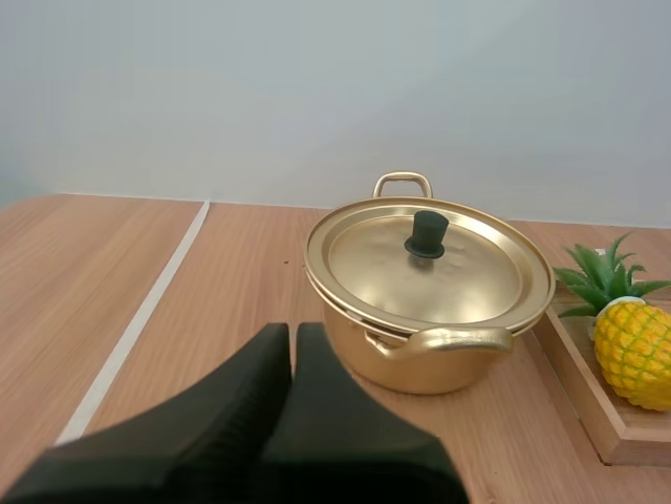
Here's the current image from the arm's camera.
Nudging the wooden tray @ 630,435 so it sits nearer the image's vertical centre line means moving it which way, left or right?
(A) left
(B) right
A
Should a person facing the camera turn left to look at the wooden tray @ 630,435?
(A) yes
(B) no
A
